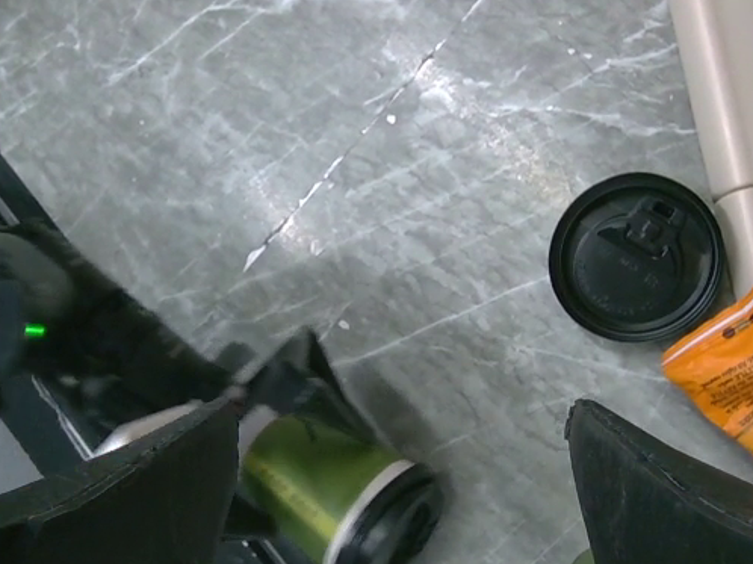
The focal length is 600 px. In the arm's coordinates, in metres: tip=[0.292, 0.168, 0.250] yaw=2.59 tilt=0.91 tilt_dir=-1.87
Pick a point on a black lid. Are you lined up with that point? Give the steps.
Black lid: at (635, 247)
Where the gripper would land if lowered vertically: (534, 366)
Offset right in the image: about 0.060 m
Offset up in the image: about 0.069 m
Image right, in the arm's axes = (cos(yaw), sin(yaw)) = (cos(2.59), sin(2.59)) = (-0.852, 0.524)
Image up, in the arm's axes = (-sin(yaw), cos(yaw)) = (-0.524, -0.852)
Move = offset right * image right + offset up * image up = 0.060 * (-0.852, 0.524) + 0.069 * (-0.524, -0.852) = (-0.087, -0.027) m
New position = tip + move = (0.292, 0.168) + (-0.087, -0.027) = (0.205, 0.141) m
Length of the move = sqrt((-0.087)^2 + (-0.027)^2) = 0.091 m
Lined up (within 0.02 m)? 0.091 >= 0.02, so no
